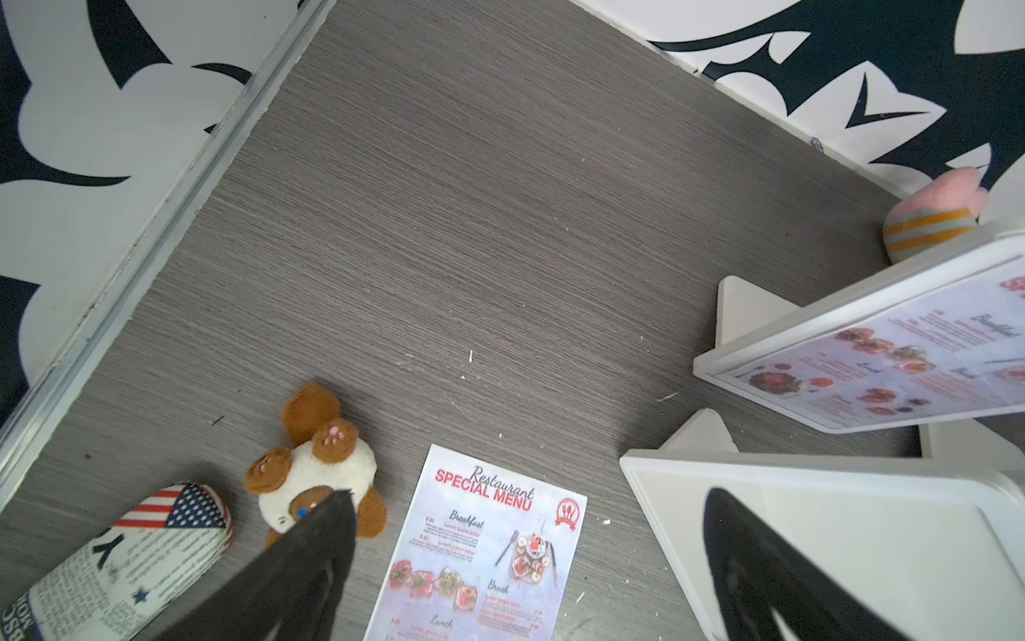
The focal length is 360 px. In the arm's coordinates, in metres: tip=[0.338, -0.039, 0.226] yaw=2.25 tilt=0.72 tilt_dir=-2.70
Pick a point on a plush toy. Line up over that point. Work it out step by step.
Plush toy: pixel (293, 477)
Spot straight below the gripper: (470, 432)
Error right in the image: about -0.118 m
Error up in the image: about -0.020 m
Image right, in the arm's axes = (cos(yaw), sin(yaw)) = (cos(2.25), sin(2.25)) = (-0.628, 0.778)
Image up, in the arm's axes = (-sin(yaw), cos(yaw)) = (-0.778, -0.628)
Move = error right * image right + error up * image up = -0.118 * (-0.628, 0.778) + (-0.020) * (-0.778, -0.628) = (0.090, -0.079) m
New position = tip + move = (0.338, -0.039) + (0.090, -0.079) = (0.428, -0.118) m
Distance to move = sqrt(0.090^2 + (-0.079)^2) = 0.120 m
Already lined up (within 0.02 m)? 0.120 >= 0.02, so no
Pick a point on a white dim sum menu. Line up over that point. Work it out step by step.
White dim sum menu: pixel (475, 581)
Spot straight below the gripper: (470, 432)
Error right in the image: about 0.006 m
Error up in the image: about -0.102 m
Image right, in the arm's axes = (cos(yaw), sin(yaw)) = (cos(2.25), sin(2.25)) = (-0.628, 0.778)
Image up, in the arm's axes = (-sin(yaw), cos(yaw)) = (-0.778, -0.628)
Move = error right * image right + error up * image up = 0.006 * (-0.628, 0.778) + (-0.102) * (-0.778, -0.628) = (0.076, 0.069) m
New position = tip + move = (0.338, -0.039) + (0.076, 0.069) = (0.414, 0.030) m
Distance to move = sqrt(0.076^2 + 0.069^2) = 0.103 m
Already lined up (within 0.02 m)? 0.103 >= 0.02, so no
